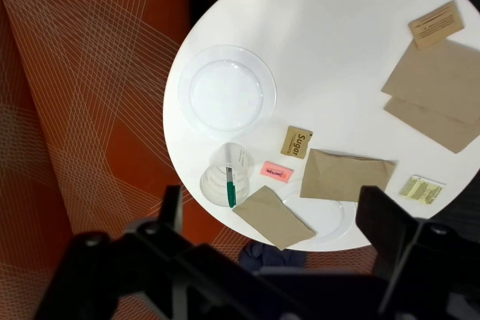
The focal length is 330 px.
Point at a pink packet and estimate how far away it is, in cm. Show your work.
Location: (274, 171)
Opposite edges: (262, 167), (290, 176)
Size in the image = sqrt((290 - 262)**2 + (176 - 167)**2) = 29 px
True size ~ 6.2 cm
Depth = focal length * true size / size in the image = 330 * 6.2 / 29 = 70.6 cm
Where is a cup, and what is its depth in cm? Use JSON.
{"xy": [231, 157], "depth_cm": 67.3}
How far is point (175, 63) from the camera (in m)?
0.62
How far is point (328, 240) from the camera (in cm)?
76.1
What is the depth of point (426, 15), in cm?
49.7
